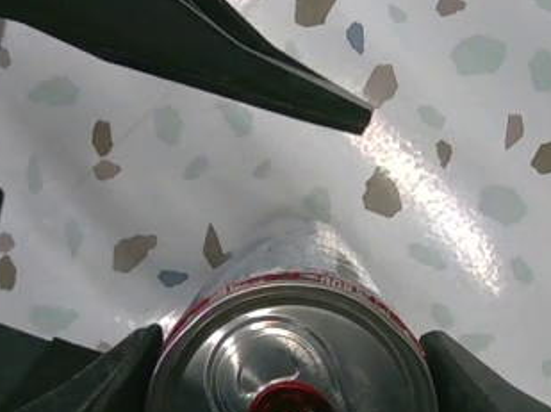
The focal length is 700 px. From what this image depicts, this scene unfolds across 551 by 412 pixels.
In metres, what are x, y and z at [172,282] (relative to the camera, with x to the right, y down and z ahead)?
(-0.041, 0.031, 0.280)

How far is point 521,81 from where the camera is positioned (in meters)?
0.27

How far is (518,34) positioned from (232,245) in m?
0.14

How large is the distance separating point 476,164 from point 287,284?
176mm

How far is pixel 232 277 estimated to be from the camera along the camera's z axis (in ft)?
0.43

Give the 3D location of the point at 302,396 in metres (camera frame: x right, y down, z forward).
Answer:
(0.004, 0.032, 0.115)

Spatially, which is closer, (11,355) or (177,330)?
(177,330)

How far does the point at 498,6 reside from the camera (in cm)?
27.3

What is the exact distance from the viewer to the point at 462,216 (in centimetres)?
27.3

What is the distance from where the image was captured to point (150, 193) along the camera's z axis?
280 mm

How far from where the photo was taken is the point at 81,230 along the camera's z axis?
0.924 ft

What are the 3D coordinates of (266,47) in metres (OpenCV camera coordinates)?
(-0.002, -0.035, 0.158)

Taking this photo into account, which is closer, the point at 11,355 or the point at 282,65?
the point at 282,65

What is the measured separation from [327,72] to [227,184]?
0.191 ft

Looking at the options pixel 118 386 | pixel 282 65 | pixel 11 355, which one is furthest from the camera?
pixel 11 355

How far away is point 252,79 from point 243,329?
0.159 feet

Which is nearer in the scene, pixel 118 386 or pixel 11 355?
pixel 118 386

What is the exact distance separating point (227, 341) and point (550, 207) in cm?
19.3

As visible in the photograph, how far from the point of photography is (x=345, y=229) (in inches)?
10.84

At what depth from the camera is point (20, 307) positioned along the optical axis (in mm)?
283

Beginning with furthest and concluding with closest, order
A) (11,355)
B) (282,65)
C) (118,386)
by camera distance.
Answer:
(11,355) → (282,65) → (118,386)

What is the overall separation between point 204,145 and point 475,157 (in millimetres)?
106

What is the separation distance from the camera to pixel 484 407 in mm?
96
